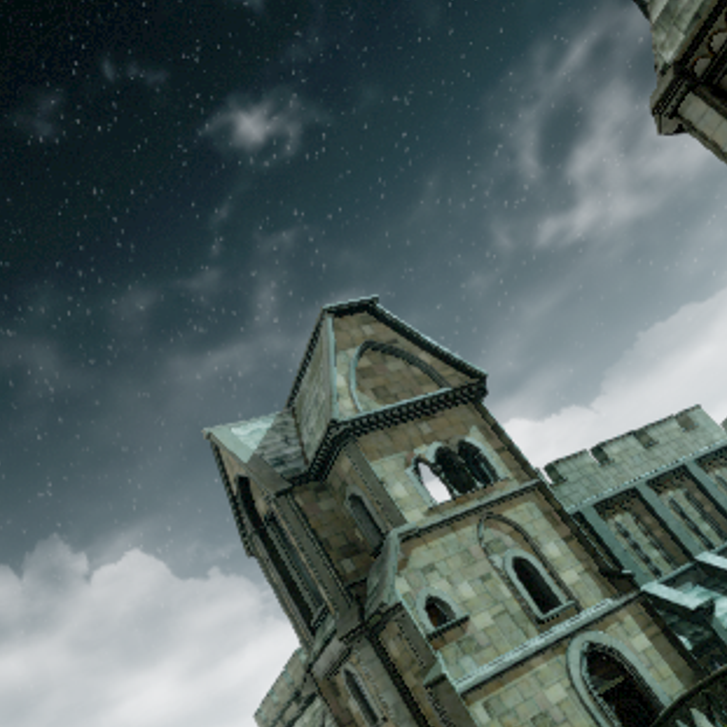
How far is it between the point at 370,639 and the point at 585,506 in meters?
10.9

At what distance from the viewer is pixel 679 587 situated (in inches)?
1077

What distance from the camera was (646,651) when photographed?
2175cm

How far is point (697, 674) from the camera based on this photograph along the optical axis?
21718 millimetres

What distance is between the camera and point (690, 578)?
27851 millimetres

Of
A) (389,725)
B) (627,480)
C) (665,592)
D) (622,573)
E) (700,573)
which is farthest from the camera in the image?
(627,480)

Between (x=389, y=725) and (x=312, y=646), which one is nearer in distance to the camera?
(x=389, y=725)

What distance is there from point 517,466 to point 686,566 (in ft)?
26.8

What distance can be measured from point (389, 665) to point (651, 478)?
14.8 meters

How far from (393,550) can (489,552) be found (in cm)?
338

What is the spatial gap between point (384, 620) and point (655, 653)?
795cm

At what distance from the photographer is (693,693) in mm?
17554

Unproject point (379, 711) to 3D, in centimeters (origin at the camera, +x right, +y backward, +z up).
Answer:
(45, -2173, -1066)

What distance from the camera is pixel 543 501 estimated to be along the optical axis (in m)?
24.8

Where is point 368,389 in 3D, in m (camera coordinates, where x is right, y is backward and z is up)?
(0.05, -25.66, -1.06)

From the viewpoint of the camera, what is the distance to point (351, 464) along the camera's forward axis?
76.8ft

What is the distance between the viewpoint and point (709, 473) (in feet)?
106

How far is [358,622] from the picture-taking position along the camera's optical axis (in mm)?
21249

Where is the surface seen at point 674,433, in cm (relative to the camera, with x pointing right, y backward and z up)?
(1305, -3297, -327)

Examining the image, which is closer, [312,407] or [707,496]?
[312,407]

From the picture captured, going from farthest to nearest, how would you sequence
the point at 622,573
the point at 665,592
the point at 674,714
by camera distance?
the point at 665,592
the point at 622,573
the point at 674,714

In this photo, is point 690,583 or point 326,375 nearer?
point 326,375

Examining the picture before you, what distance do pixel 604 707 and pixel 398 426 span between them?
1025 cm
